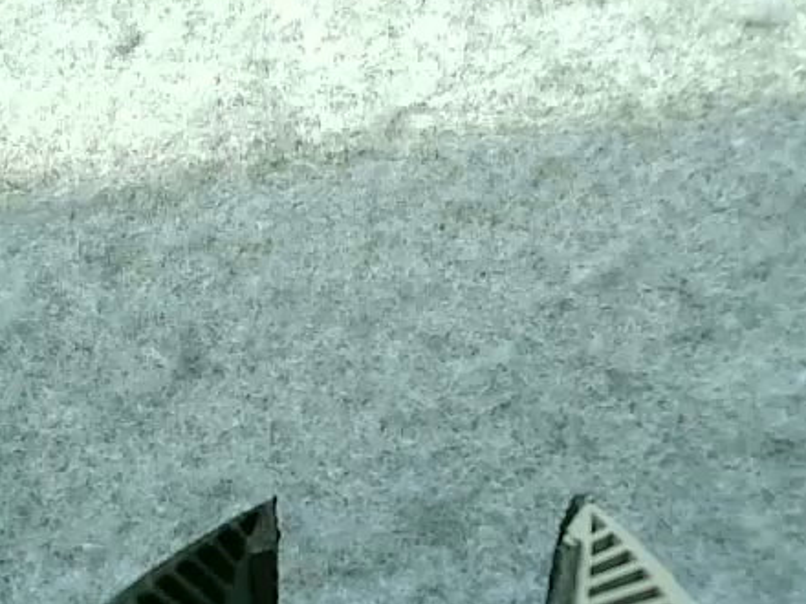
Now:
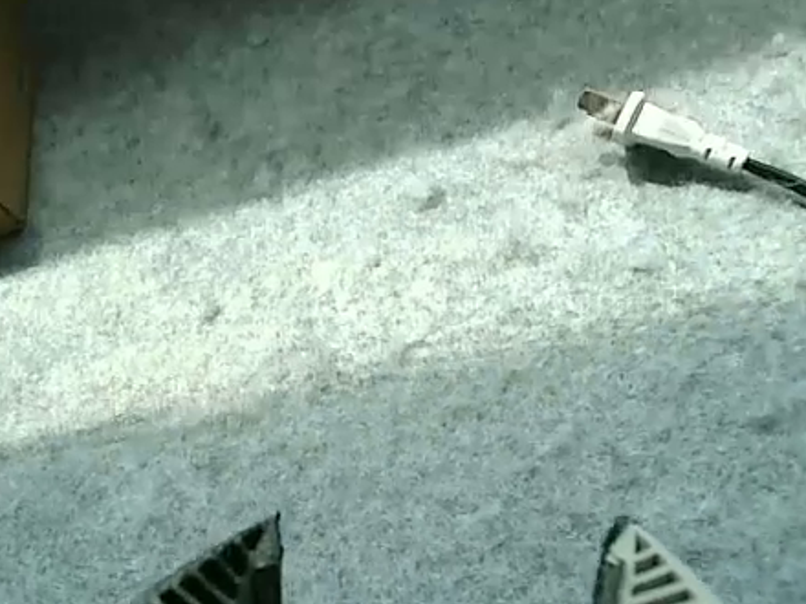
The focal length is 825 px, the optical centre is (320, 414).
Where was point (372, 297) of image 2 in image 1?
[358, 35]
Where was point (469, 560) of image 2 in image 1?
[457, 425]
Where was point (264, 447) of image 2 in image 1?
[184, 238]
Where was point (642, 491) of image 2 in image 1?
[717, 348]
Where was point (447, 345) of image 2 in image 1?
[459, 113]
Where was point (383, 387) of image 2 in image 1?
[360, 166]
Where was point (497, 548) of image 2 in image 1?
[498, 410]
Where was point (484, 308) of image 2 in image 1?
[518, 63]
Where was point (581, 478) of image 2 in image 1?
[632, 322]
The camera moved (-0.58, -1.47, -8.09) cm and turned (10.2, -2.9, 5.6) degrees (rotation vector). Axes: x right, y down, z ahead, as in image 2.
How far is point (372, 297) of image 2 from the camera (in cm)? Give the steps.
In image 1: (358, 35)
Lens distortion: small
With the camera's turn undone = (358, 35) rotated by (-10.2, 2.9, -5.6) degrees = (368, 196)
Shift in y = 196 − 297 = -101 px
Pixels from centre = 196 − 414 = -218 px
Depth = (focal length × move down − pixels from centre × move ahead) ÷ shift = (825 × (-1.47) − (-218) × (-8.09)) ÷ (-101) = (-1212.75 − 1763.62) ÷ (-101) = -2976.37 ÷ (-101) = 29.5 cm
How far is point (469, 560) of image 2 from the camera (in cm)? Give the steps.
In image 1: (457, 425)
Lens distortion: small
With the camera's turn undone = (457, 425) rotated by (-10.2, 2.9, -5.6) degrees = (511, 558)
Shift in x = 511 − 469 = 42 px
Pixels from centre = 511 − 320 = 191 px
Depth = (focal length × move right − pixels from centre × move ahead) ÷ shift = (825 × (-0.58) − 191 × (-8.09)) ÷ 42 = (-478.5 − (-1545.19)) ÷ 42 = 1066.69 ÷ 42 = 25.4 cm
